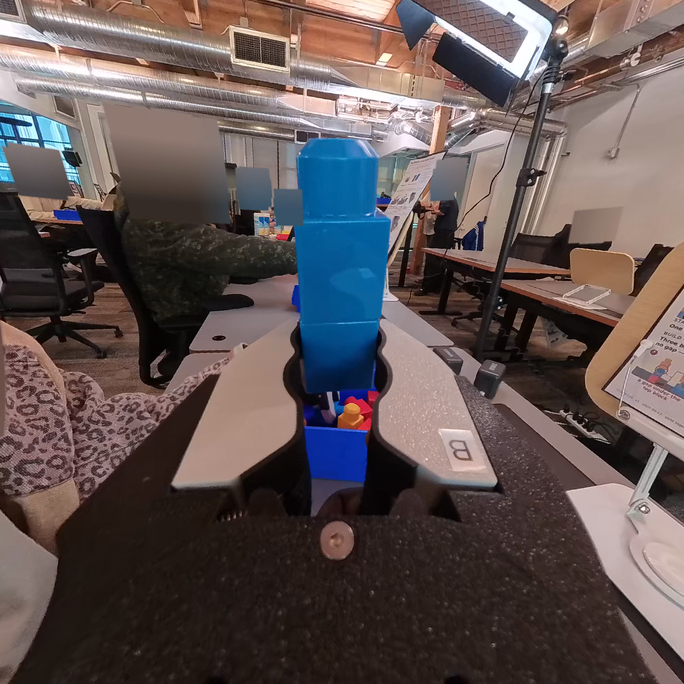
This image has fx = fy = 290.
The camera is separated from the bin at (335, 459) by 15 in.
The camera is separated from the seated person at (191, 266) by 36 in.
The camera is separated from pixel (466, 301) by 166 in.
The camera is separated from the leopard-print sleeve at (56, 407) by 11 in.
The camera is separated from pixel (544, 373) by 89 in.
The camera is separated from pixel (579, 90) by 152 in.
